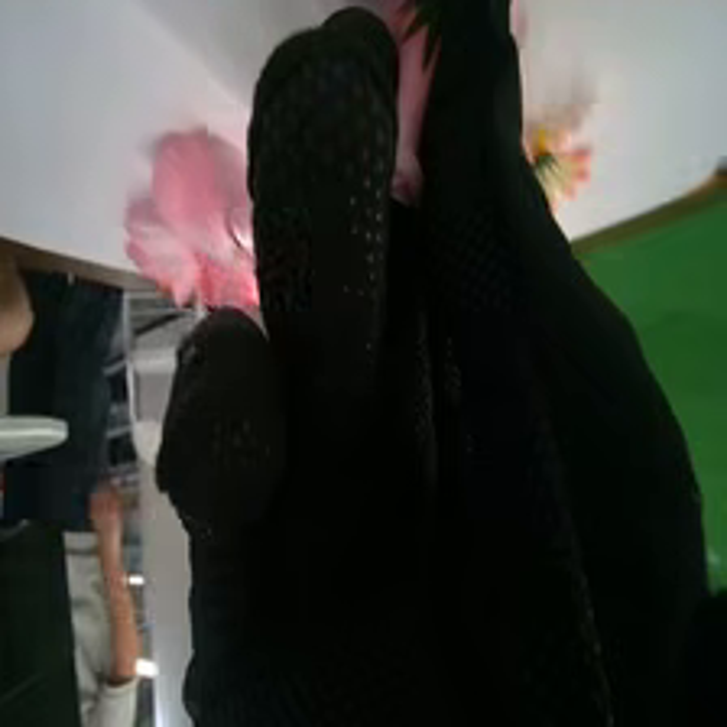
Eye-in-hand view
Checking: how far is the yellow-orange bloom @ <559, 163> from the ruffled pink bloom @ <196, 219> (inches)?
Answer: 5.9 inches
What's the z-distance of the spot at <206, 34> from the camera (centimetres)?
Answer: 9.8 centimetres
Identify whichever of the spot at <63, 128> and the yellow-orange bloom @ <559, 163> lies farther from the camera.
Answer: The yellow-orange bloom @ <559, 163>
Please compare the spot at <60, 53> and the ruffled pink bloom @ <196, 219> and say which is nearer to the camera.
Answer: The spot at <60, 53>
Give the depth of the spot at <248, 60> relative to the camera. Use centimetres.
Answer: 10.7 centimetres
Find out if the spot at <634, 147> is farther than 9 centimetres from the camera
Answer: Yes
